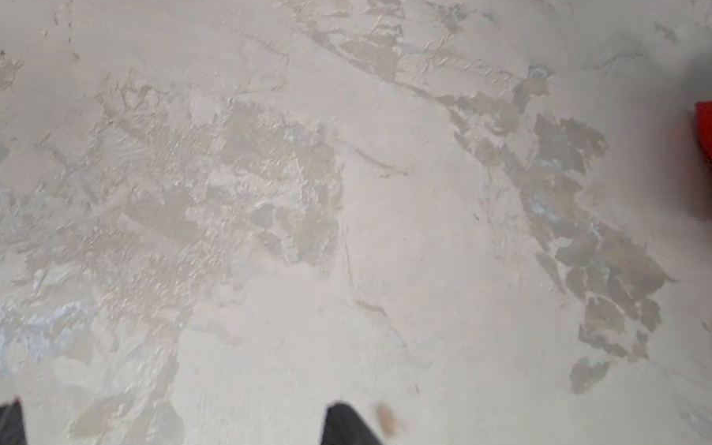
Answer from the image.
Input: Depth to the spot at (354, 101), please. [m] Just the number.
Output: 0.339
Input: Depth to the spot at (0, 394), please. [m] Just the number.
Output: 0.197
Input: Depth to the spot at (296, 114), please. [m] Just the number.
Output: 0.313
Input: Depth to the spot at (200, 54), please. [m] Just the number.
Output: 0.289
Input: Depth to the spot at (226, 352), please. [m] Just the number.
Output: 0.256
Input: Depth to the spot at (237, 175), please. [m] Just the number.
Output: 0.282
